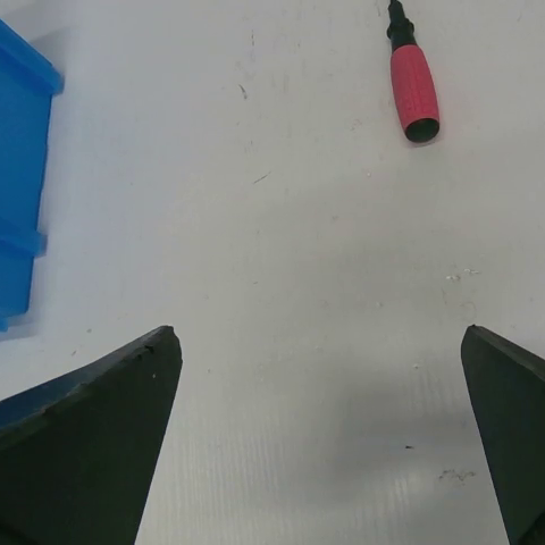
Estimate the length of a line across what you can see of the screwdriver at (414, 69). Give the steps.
Physical size: about 2.1 cm
Edges: (390, 75), (428, 67)
Size in the image = sqrt((428 - 390)^2 + (75 - 67)^2) = 39 px
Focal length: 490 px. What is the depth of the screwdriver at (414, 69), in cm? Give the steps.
Distance from the camera = focal length * physical size / size in the image = 490 * 2.1 / 39 = 26.4 cm
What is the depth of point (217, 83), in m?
0.34
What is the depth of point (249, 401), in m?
0.26
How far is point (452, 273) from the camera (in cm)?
25.0
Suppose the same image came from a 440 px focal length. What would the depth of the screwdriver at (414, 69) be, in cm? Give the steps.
Distance from the camera = focal length * physical size / size in the image = 440 * 2.1 / 39 = 23.7 cm
